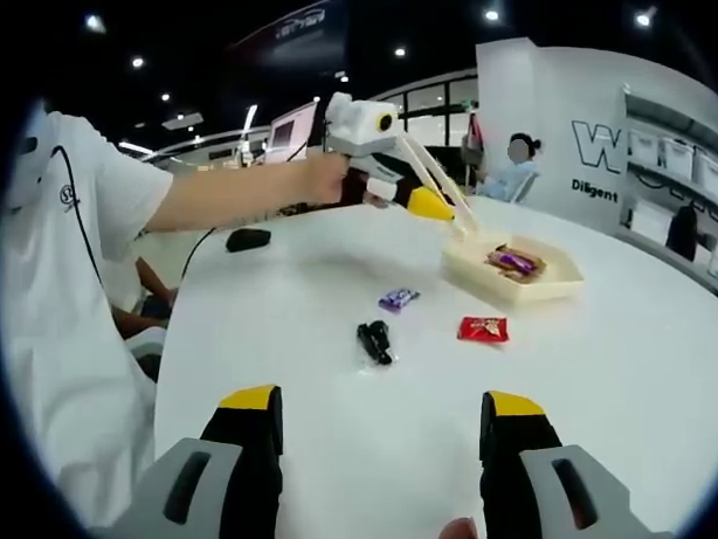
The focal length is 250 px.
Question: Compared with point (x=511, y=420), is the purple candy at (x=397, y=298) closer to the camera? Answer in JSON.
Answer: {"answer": false}

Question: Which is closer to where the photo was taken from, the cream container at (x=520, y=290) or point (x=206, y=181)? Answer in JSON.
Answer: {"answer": "cream container at (x=520, y=290)"}

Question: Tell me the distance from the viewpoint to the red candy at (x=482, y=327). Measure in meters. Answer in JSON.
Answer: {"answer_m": 0.191}

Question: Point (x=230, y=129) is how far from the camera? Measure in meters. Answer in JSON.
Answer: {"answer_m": 4.222}

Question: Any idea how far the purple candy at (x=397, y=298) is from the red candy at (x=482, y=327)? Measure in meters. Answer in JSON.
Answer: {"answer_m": 0.092}

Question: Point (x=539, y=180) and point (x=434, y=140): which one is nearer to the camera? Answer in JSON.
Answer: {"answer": "point (x=539, y=180)"}

